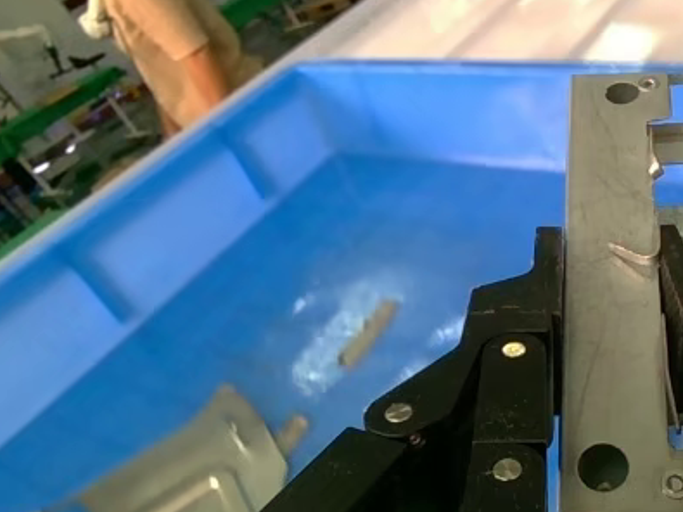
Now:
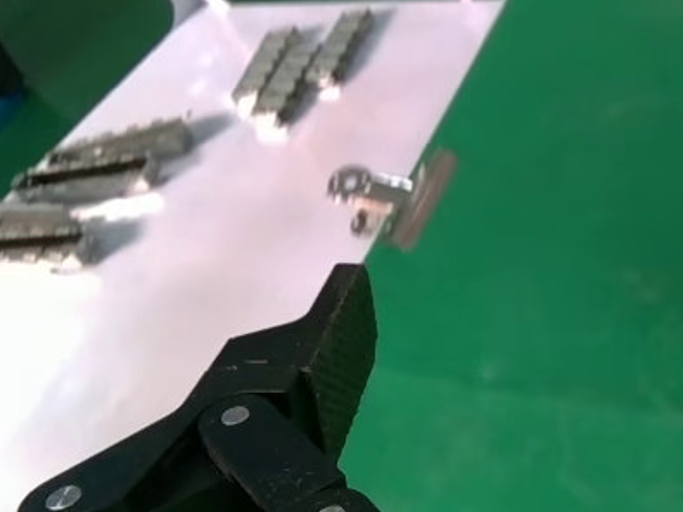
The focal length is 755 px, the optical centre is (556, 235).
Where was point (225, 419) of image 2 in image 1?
on the gripper
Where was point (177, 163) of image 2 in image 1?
hidden
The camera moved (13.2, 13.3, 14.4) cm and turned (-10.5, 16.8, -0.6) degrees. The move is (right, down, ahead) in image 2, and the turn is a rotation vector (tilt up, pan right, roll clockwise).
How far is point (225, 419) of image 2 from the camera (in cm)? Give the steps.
Same point in image 1: it moves with the camera, so can't triangulate
Depth by eye: about 10.6 cm
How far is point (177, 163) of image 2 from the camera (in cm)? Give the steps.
Same point in image 1: hidden, so can't triangulate
Depth by eye: about 71.2 cm
